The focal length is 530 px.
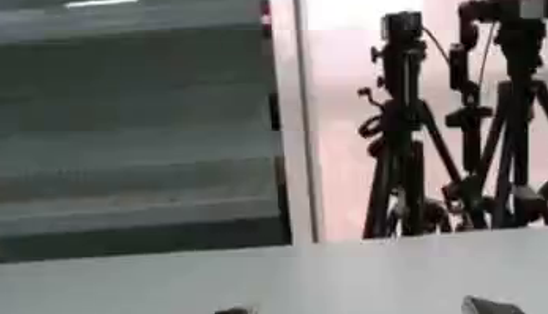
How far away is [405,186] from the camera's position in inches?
39.53

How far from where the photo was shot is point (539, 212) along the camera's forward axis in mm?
1104

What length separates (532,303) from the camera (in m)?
0.371

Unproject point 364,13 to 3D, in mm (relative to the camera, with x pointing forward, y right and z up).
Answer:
(1417, 244, 382)

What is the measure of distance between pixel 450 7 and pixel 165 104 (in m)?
0.816

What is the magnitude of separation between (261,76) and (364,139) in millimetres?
315

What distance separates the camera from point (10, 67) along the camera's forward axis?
144.0cm

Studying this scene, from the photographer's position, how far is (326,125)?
1.411m

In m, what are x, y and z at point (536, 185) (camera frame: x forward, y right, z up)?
(1.197, 0.638, -0.066)

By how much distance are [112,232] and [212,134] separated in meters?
0.367

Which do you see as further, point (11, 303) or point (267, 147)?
point (267, 147)

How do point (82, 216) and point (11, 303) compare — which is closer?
point (11, 303)

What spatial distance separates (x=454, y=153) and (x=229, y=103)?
1.885 ft

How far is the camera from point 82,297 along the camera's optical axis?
1.622 feet

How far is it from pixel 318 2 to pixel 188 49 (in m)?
0.358

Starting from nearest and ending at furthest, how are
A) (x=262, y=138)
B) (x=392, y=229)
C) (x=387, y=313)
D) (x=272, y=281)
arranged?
(x=387, y=313) → (x=272, y=281) → (x=392, y=229) → (x=262, y=138)

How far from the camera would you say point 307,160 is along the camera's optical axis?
4.400 ft

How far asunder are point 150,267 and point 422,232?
0.633 metres

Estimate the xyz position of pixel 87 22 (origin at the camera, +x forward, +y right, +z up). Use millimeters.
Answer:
(1010, -324, 234)

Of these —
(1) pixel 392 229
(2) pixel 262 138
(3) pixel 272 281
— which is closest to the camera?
(3) pixel 272 281

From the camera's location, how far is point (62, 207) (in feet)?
3.786

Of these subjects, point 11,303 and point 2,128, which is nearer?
point 11,303

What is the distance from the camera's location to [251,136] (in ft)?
4.512
